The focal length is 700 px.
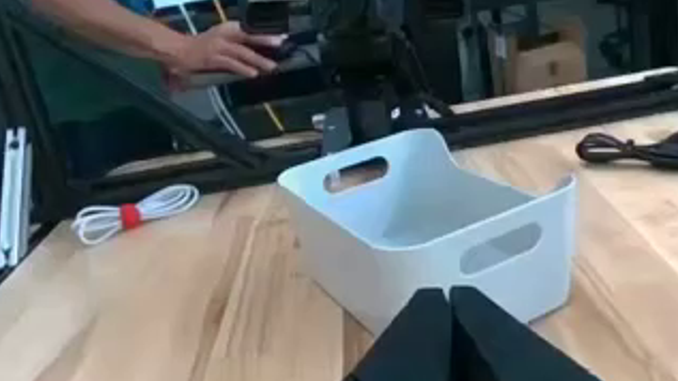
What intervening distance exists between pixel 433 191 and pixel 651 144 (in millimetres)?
273

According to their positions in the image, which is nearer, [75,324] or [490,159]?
[75,324]

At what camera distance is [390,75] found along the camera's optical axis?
738 millimetres

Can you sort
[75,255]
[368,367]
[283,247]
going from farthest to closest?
1. [75,255]
2. [283,247]
3. [368,367]

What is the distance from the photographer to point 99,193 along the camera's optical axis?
80.5 centimetres

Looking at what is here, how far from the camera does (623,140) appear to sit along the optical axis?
67.8 centimetres

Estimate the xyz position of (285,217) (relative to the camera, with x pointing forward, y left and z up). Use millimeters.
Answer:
(665, 49, -26)

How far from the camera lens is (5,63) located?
0.724 meters

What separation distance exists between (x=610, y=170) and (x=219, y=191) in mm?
409

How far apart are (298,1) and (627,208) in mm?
317

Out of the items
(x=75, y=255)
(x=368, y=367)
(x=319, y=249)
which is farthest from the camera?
(x=75, y=255)

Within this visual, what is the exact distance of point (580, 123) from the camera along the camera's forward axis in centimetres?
75.0

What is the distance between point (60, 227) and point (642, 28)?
94.25 inches

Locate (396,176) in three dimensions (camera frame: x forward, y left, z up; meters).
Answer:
(0.527, -0.045, 0.011)

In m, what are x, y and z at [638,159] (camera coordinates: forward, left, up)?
(0.625, -0.279, 0.029)

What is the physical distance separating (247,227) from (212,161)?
186 mm

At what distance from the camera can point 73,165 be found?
0.835 m

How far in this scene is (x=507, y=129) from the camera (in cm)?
76.1

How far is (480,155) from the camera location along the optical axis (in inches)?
28.57

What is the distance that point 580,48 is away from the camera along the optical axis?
286.4cm

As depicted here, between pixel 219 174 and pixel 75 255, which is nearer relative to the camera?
pixel 75 255

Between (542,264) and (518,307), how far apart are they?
0.030m

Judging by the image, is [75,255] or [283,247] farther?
[75,255]
